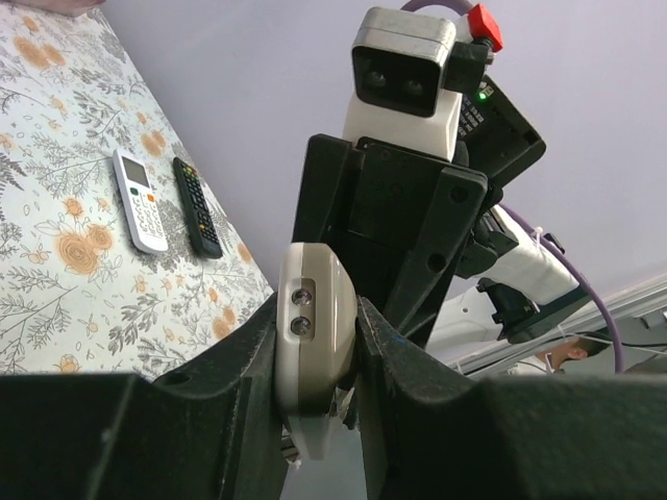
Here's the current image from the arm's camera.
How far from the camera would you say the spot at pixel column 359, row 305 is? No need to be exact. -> ~13 cm
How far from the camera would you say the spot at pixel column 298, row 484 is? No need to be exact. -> ~55 cm
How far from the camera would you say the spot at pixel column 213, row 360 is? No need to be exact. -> ~9 cm
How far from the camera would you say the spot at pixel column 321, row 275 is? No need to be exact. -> ~11 cm
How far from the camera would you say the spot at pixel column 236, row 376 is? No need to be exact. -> ~8 cm
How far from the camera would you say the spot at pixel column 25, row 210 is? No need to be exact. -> ~36 cm
